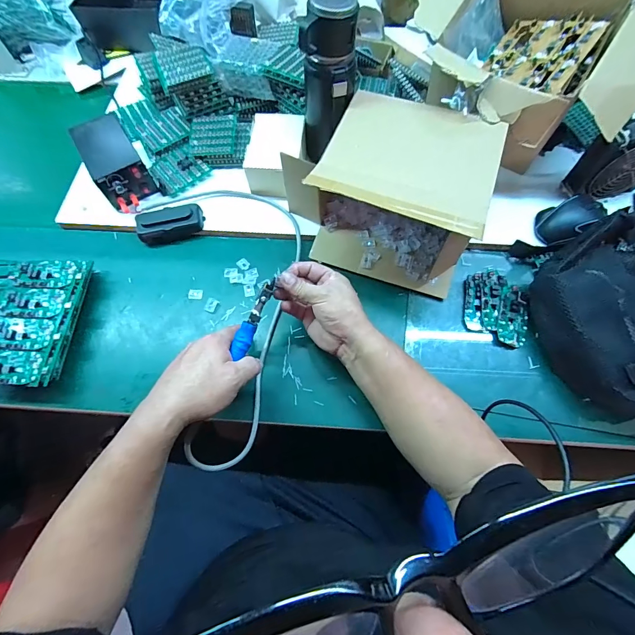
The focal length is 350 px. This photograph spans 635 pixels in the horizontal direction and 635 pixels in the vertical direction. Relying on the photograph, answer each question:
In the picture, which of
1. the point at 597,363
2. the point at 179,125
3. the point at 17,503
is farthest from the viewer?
the point at 17,503

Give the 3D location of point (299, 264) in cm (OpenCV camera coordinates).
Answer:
(-2.4, -7.0, 47.2)

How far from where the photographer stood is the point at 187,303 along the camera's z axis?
554mm

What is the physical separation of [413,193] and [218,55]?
1.493 feet

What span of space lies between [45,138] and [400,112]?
1.025m

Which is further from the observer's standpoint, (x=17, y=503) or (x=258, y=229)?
(x=17, y=503)

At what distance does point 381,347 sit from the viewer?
0.425 metres

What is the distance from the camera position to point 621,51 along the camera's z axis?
0.461 meters

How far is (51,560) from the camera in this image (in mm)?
312

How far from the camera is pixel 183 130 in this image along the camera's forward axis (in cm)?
65.4

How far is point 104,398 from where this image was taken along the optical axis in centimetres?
50.2

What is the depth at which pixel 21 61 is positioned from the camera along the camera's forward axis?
2.592ft

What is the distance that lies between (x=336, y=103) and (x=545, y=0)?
0.426 metres

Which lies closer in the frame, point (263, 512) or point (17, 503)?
point (263, 512)

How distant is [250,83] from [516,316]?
594 mm

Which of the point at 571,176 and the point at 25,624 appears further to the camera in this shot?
the point at 571,176

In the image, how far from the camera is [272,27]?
2.273 ft

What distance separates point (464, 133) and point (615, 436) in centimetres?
45.5

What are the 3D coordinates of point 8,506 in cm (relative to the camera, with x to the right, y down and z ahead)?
(-72.3, 44.3, 82.7)

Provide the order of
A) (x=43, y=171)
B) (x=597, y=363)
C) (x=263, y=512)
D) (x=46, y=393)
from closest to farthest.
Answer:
(x=597, y=363), (x=46, y=393), (x=263, y=512), (x=43, y=171)

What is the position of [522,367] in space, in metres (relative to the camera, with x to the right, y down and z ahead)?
(0.287, 0.071, 0.495)

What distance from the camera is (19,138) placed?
3.168 ft

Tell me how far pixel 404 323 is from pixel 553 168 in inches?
15.90
